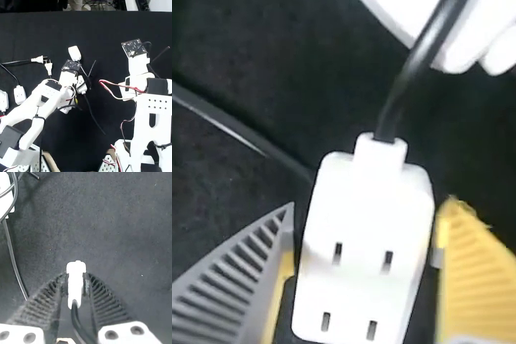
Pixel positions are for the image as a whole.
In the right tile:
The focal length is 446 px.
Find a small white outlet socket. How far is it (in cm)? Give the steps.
Position in the image: (358, 282)
Edges: (304, 230), (426, 253)
Size in pixels = √((426 - 304)² + (253 - 230)²) = 124 px
Physical size ≈ 2.9 cm
Depth = focal length · physical size / size in pixels = 446 · 2.9 / 124 = 10.4 cm
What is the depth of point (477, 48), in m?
0.098
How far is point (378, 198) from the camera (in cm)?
10.1
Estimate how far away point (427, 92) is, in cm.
11.8
